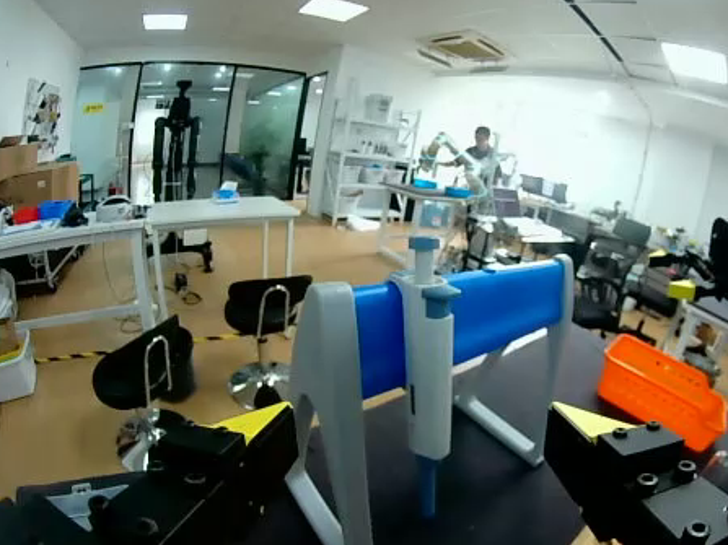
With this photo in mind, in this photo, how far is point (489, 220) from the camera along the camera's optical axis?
2.131m

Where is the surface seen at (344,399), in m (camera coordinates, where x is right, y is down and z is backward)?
(-0.012, 0.070, -0.185)

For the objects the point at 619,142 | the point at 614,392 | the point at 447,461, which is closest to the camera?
the point at 447,461

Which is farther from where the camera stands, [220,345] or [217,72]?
[217,72]

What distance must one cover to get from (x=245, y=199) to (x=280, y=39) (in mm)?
3654

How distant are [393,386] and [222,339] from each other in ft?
6.386

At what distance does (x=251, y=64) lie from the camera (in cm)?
459.2

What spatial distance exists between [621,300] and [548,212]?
3.573 metres

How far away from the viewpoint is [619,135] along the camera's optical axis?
3939mm

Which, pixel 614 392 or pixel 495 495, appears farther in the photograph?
pixel 614 392

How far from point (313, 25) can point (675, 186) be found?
5.330 metres

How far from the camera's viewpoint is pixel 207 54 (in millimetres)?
4194

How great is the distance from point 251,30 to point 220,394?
443.7 cm

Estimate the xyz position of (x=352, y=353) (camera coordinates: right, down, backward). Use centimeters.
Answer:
(-0.7, 4.4, -18.6)

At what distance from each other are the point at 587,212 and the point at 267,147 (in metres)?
5.279

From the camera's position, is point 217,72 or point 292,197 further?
point 292,197

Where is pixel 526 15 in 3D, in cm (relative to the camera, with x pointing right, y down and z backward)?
(131.5, -232.1, -218.2)

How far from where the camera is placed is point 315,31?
367.0 centimetres

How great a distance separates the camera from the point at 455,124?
539.3cm

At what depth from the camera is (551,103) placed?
4.722m

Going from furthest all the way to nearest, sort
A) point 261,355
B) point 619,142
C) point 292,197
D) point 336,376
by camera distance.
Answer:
1. point 292,197
2. point 619,142
3. point 261,355
4. point 336,376

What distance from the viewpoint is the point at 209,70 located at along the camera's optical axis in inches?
173.59

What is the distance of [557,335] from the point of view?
1.112ft
